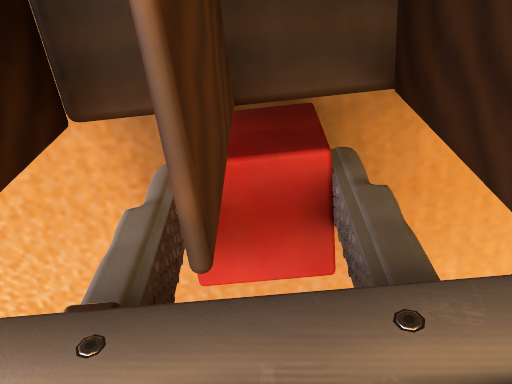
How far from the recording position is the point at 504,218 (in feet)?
0.682

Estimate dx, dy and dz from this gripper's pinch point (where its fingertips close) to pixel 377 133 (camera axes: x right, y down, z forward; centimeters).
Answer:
(5.1, -2.0, 2.4)

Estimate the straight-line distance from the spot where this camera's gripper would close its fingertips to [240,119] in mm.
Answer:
25

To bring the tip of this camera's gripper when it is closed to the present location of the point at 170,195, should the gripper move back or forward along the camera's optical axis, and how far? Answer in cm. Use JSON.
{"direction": "back", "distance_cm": 2.4}

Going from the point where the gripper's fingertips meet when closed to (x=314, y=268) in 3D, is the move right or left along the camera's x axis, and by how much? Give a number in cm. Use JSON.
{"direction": "right", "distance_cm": 2.0}

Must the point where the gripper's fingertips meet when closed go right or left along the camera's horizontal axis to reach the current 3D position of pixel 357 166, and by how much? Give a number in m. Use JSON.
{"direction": "right", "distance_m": 0.032}

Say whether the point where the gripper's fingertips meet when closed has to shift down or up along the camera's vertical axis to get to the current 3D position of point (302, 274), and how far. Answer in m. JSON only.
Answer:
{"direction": "down", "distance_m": 0.034}

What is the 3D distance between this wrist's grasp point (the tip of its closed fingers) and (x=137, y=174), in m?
0.062

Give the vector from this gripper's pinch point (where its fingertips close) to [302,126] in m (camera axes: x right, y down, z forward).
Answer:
(0.016, -0.019, -0.007)

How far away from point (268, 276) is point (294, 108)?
6.6cm

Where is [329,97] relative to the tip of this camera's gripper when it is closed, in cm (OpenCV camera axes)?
(2.9, -3.4, 1.6)

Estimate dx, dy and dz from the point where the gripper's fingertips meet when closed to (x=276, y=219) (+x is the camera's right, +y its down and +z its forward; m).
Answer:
(0.006, 0.014, -0.015)

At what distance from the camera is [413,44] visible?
4.67 inches

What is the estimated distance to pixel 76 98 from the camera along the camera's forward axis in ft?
0.474

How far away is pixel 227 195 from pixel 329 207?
3.4cm

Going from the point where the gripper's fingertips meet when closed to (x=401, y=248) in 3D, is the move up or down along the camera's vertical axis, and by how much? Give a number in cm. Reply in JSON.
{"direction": "down", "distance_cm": 1.8}

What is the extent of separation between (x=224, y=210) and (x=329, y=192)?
3.5 cm

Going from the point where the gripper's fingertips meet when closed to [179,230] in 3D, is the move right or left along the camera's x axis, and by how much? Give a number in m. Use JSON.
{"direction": "left", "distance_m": 0.025}

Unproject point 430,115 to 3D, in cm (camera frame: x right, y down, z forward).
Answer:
(4.3, -1.9, 11.1)

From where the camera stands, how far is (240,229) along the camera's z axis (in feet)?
0.494
